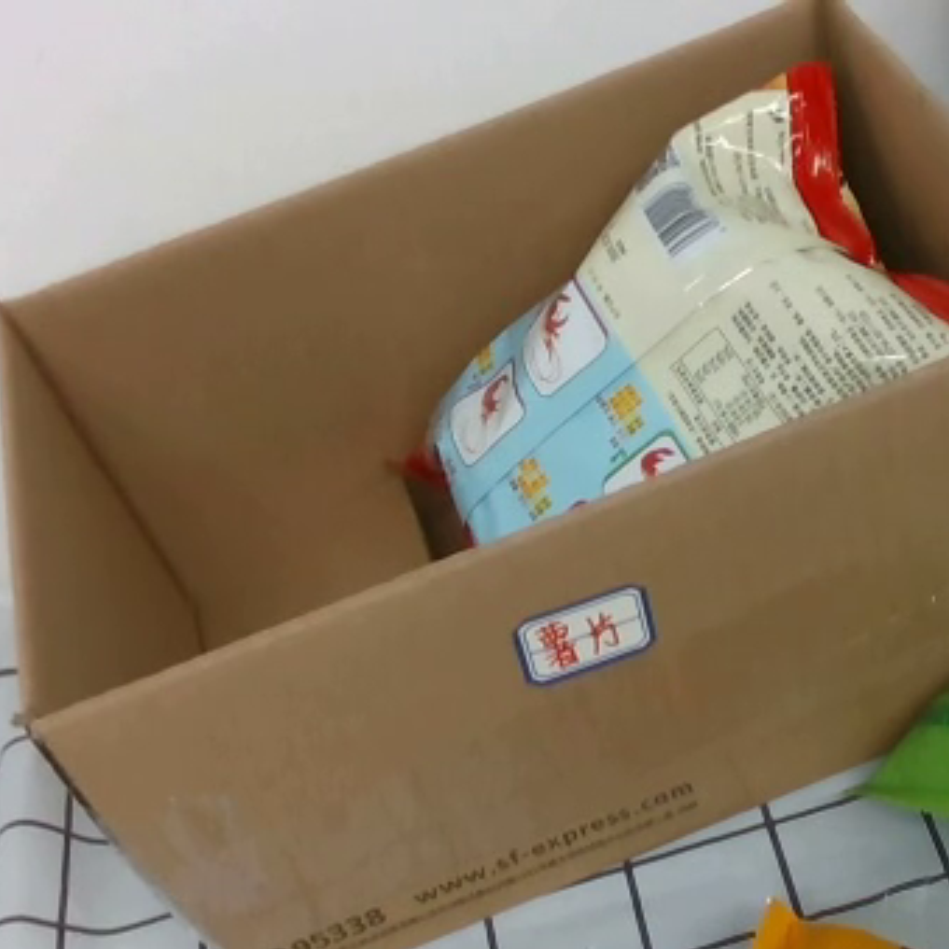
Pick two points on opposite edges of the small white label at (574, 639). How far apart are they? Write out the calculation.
Actual span ≈ 3.9 cm
Opposite edges: (521, 657), (651, 614)
Apparent span = √((651 - 521)² + (657 - 614)²) = 137 px
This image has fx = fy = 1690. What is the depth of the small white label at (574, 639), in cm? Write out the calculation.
Distance from the camera = focal length × actual span / apparent span = 1690 × 3.9 / 137 = 48.1 cm
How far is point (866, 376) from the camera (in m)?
0.522
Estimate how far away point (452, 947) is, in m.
0.552
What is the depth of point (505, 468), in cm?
58.5
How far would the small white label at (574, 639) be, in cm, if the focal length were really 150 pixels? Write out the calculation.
Distance from the camera = focal length × actual span / apparent span = 150 × 3.9 / 137 = 4.3 cm
